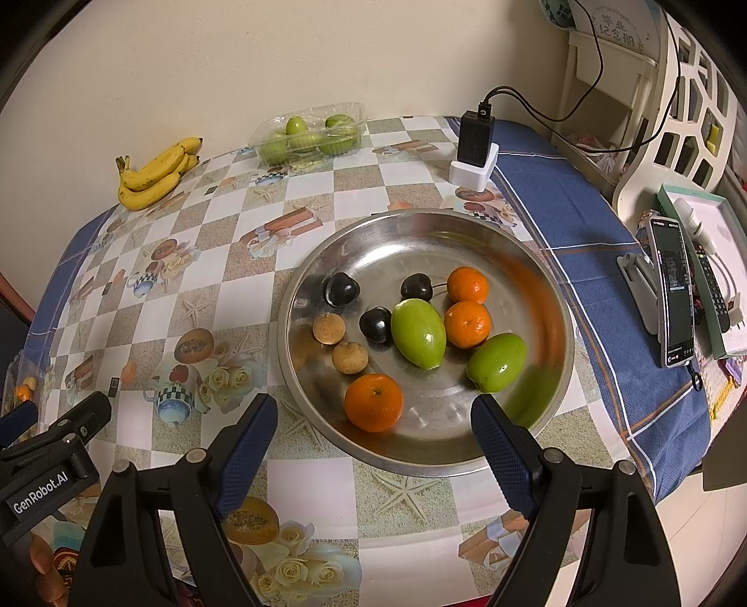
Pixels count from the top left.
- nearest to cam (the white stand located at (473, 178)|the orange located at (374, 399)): the orange
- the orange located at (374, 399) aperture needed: 4 centimetres
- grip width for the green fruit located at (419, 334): 4 centimetres
